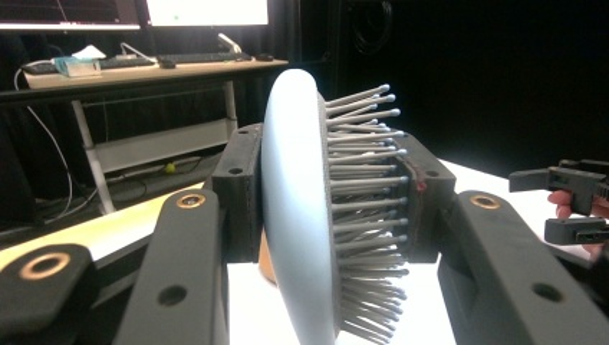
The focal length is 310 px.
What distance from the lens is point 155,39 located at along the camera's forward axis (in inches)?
60.92

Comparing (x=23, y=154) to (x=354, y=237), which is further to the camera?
(x=23, y=154)

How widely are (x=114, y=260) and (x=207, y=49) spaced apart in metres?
1.881

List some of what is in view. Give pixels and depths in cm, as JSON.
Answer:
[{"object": "bristles", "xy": [362, 173], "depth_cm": 10.2}]

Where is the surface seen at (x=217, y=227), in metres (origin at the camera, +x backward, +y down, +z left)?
(-0.069, 0.012, 0.019)

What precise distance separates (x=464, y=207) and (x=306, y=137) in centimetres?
4.4

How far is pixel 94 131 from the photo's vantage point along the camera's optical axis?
4.945 ft

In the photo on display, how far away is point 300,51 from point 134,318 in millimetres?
1626

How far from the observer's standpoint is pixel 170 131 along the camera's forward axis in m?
1.711

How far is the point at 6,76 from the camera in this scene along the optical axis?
4.667ft

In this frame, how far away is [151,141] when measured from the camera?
1653mm

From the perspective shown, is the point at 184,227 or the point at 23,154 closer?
the point at 184,227

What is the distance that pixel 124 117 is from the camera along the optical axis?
1612 millimetres

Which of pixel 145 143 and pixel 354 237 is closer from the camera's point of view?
pixel 354 237

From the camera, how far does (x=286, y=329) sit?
0.275 m

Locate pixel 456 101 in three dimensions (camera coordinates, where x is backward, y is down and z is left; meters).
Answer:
(-1.230, -0.285, -0.597)

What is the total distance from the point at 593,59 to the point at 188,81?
1267 mm

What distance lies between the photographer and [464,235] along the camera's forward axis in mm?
71
